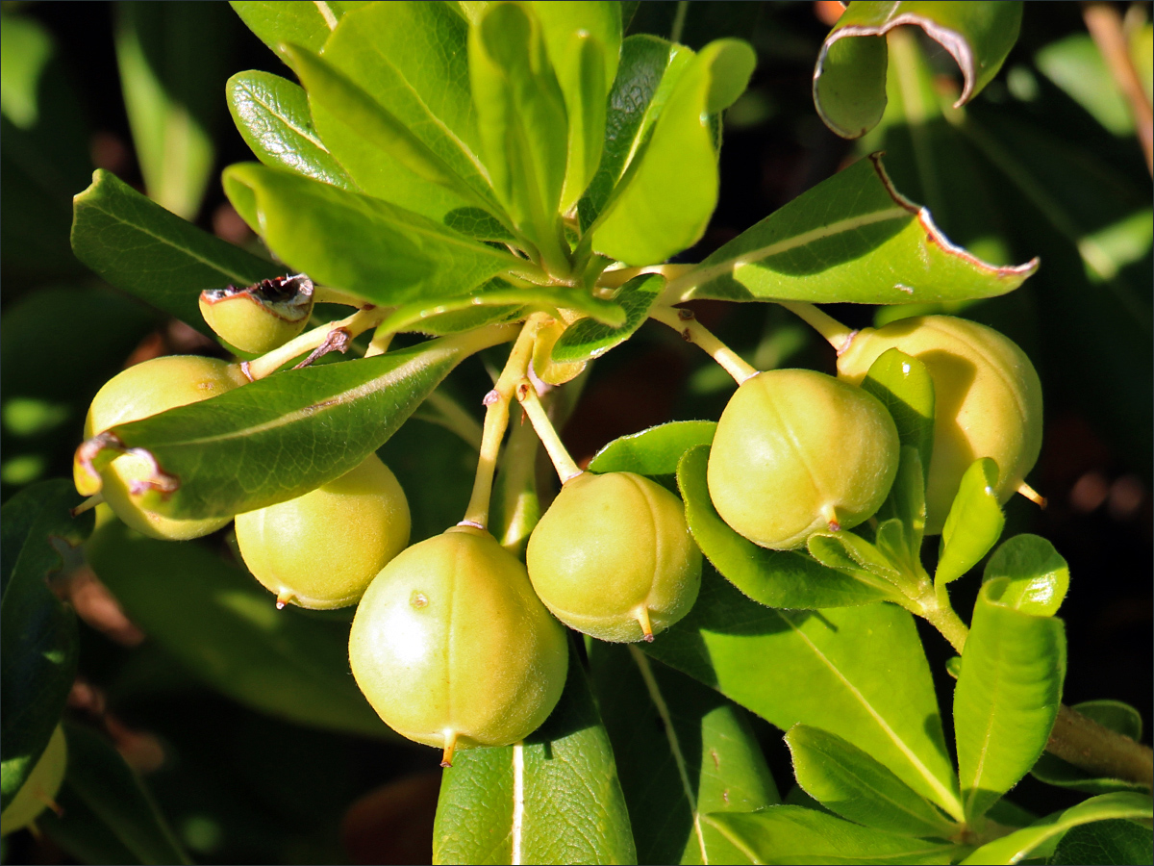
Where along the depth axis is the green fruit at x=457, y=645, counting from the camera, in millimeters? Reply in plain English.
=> The green fruit at x=457, y=645 appears at a camera distance of 88 millimeters.
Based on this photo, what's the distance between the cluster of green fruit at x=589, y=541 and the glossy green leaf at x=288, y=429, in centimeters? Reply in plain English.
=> The cluster of green fruit at x=589, y=541 and the glossy green leaf at x=288, y=429 sit about 1.9 centimeters from each other.
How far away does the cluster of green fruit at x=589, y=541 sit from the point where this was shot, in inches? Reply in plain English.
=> The distance from the camera to the cluster of green fruit at x=589, y=541 is 3.5 inches.
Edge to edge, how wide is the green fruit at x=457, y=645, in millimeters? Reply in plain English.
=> The physical width of the green fruit at x=457, y=645 comes out to 13 millimeters.
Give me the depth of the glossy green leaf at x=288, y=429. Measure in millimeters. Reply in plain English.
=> The estimated depth of the glossy green leaf at x=288, y=429 from the camera is 87 millimeters.
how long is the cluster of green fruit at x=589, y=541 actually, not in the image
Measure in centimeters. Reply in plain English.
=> The estimate for the length of the cluster of green fruit at x=589, y=541 is 5.7 centimeters.
